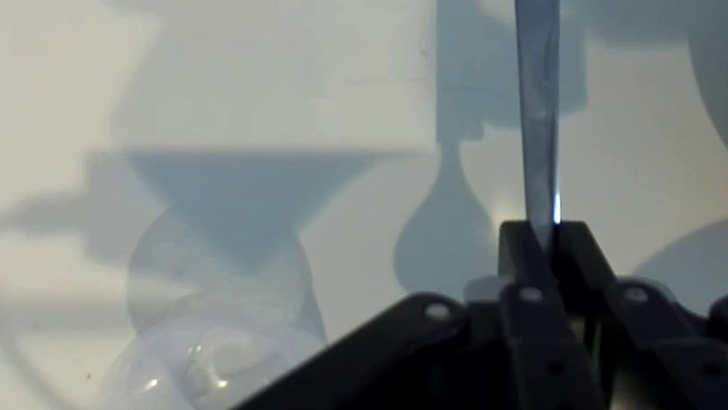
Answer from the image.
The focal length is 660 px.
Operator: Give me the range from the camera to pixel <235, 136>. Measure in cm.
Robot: approx. 26.7 centimeters
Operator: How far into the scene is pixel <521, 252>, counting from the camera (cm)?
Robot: approx. 14.7 centimeters
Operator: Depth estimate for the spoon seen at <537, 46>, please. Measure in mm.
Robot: approx. 174 millimeters
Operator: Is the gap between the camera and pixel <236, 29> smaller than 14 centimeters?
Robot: no
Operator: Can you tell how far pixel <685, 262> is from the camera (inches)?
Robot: approx. 9.9 inches
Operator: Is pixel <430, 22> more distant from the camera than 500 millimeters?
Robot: no
